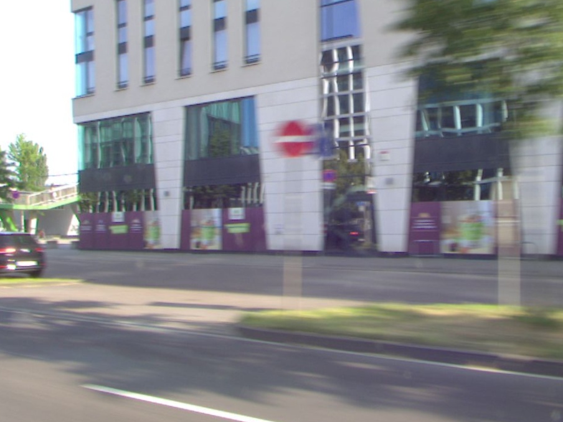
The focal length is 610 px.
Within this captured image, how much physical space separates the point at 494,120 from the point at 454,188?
2.69m

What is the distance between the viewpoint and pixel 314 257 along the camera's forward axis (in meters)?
24.8

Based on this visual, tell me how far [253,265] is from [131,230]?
40.3ft

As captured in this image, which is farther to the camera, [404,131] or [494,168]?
[404,131]

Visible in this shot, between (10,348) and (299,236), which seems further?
(299,236)

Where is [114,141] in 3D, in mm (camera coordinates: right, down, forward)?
(-8774, -3518, 33284)

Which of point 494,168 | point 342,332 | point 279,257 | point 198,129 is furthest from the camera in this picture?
point 198,129

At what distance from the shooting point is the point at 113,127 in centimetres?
3331

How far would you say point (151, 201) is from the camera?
3176 cm

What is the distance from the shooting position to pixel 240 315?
34.8 feet

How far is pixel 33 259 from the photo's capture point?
19.3 meters

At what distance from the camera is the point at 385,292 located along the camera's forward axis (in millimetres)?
14116

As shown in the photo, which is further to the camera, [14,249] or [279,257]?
[279,257]

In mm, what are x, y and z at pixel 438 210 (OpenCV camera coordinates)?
(5879, -21, 22383)

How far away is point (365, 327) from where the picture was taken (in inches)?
327

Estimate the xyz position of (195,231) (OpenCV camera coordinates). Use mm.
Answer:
(-4065, 966, 29707)

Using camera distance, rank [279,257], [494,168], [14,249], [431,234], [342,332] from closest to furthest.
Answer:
[342,332] → [14,249] → [494,168] → [431,234] → [279,257]

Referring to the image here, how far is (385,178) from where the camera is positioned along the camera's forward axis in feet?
77.3

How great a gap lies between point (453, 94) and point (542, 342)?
349cm

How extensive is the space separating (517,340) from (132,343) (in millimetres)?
5070

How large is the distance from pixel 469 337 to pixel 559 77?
3190 mm

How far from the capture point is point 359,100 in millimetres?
28013

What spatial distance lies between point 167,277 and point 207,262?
4.99 meters
